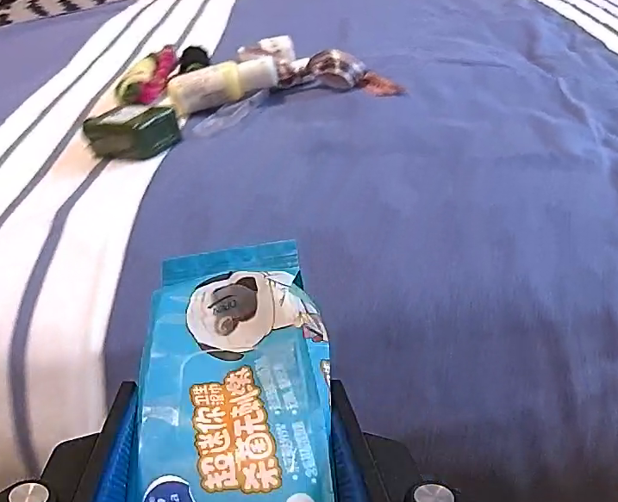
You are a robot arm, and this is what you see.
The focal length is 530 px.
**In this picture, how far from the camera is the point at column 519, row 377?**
Around 20.6cm.

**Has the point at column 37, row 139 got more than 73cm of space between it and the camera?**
No

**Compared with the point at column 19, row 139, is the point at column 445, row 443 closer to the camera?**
Yes

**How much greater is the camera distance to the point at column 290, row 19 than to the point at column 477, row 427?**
Approximately 39.4cm.

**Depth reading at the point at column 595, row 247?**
Close to 23.9cm.

